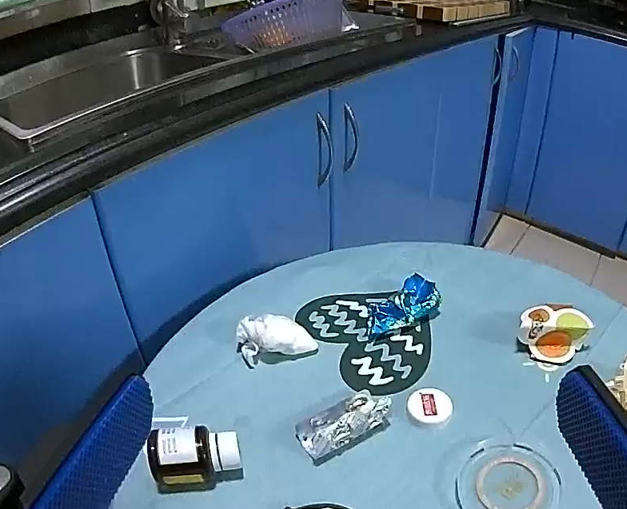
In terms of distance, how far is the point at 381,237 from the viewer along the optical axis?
3.159 feet

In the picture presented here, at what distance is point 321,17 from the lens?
2.720 feet

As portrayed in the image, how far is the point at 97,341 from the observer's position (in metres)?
0.49

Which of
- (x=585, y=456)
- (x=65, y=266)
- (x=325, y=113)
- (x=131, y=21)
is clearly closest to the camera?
(x=585, y=456)

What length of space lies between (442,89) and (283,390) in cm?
75.4

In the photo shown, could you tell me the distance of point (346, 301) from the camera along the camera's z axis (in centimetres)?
52.1

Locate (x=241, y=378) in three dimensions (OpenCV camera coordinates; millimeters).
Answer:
(-66, 113, 440)

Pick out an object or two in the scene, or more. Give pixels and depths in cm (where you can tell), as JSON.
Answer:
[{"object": "white tissue", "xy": [276, 336], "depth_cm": 44.1}, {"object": "silver wrapper", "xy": [344, 423], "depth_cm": 36.5}, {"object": "blue foil wrapper", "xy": [405, 304], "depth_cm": 48.2}, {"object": "blue cloth", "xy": [516, 286], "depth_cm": 53.0}, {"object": "white cap", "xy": [429, 407], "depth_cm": 38.9}, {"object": "glass dish", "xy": [508, 487]}]

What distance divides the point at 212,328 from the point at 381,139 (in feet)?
1.56

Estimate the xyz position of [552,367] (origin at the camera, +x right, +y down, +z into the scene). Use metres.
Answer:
(0.227, 0.111, 0.426)

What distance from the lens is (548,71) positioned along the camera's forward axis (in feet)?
4.54

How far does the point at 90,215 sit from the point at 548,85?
146.7cm

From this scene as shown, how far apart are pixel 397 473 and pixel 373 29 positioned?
742mm

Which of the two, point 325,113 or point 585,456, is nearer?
point 585,456

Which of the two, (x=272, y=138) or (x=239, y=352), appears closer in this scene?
(x=239, y=352)

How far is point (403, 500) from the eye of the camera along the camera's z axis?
332 mm

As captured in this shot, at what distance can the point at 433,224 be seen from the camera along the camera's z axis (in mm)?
1173

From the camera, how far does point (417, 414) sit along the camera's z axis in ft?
1.27
